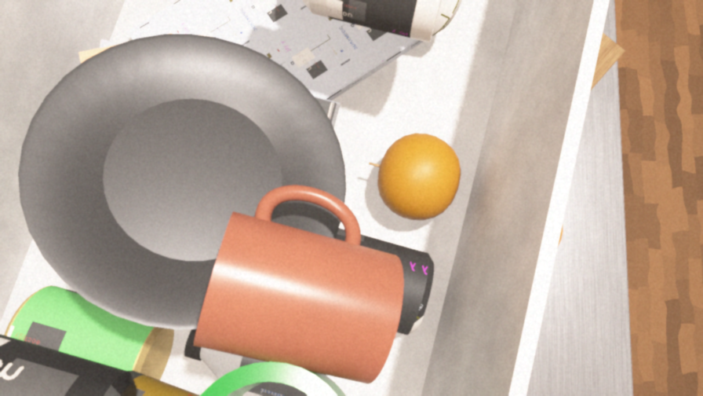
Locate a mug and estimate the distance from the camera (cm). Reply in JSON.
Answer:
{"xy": [302, 293], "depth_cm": 26.0}

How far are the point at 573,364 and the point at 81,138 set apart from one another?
44.5 centimetres

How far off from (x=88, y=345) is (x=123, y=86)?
19.9cm

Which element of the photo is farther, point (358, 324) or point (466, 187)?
point (466, 187)

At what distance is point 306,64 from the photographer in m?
0.499

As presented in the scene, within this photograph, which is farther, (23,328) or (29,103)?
(29,103)

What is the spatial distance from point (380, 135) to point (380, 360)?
0.276 meters

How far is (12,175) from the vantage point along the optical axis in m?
0.430

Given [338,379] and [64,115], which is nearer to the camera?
[64,115]

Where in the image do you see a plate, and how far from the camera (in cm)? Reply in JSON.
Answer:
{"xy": [169, 168], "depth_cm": 34.7}

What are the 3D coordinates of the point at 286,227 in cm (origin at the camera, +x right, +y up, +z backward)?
(-3.6, -1.6, -28.8)

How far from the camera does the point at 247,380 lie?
0.273m

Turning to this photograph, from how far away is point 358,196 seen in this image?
49.3cm

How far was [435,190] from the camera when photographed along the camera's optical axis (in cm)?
42.2

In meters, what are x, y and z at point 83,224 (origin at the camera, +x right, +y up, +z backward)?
(-0.163, -0.016, -0.314)

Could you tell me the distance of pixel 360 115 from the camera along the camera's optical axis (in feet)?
1.662

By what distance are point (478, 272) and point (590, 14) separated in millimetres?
188

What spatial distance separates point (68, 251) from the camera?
0.303 metres

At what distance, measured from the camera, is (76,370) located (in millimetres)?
294
